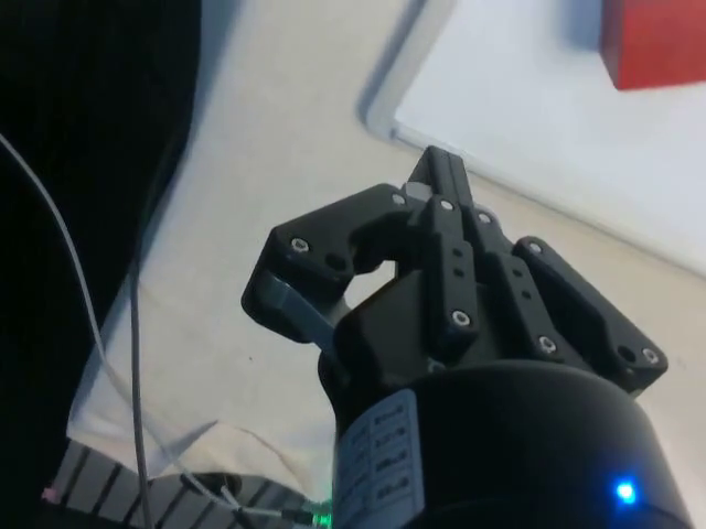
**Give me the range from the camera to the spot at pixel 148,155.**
Estimated at 126.2 centimeters.

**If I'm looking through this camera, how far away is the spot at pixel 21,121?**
I'd say 118.2 centimeters.

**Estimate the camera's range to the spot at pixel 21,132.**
The spot at pixel 21,132 sits about 118.2 centimeters away.

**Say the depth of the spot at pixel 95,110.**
Maybe 122.2 centimeters.

